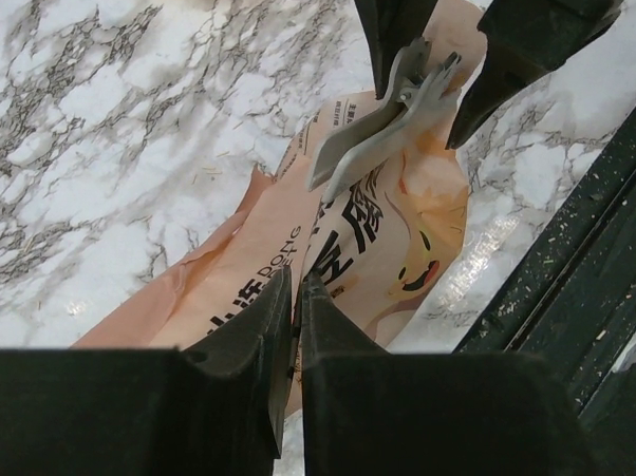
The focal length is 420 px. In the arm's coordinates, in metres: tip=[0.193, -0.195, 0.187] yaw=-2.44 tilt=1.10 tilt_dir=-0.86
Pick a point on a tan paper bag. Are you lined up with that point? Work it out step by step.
Tan paper bag: at (379, 244)
Going straight down, the gripper lands at: (309, 302)
Offset right in the picture ≈ 0.035 m
Offset up in the picture ≈ 0.018 m
Picture right, in the arm's axes = (cos(yaw), sin(yaw)) = (cos(-2.44), sin(-2.44)) = (-0.764, -0.645)
Picture up, in the arm's axes = (-sin(yaw), cos(yaw)) = (0.645, -0.764)
Move = offset right × picture right + offset up × picture up = 0.035 × (-0.764, -0.645) + 0.018 × (0.645, -0.764) = (-0.015, -0.036) m
Target = tip + move = (0.193, -0.195) + (-0.015, -0.036) = (0.178, -0.231) m
Length of the move = √((-0.015)² + (-0.036)²) = 0.039 m
Lined up (within 0.02 m)? 0.039 ≥ 0.02, so no
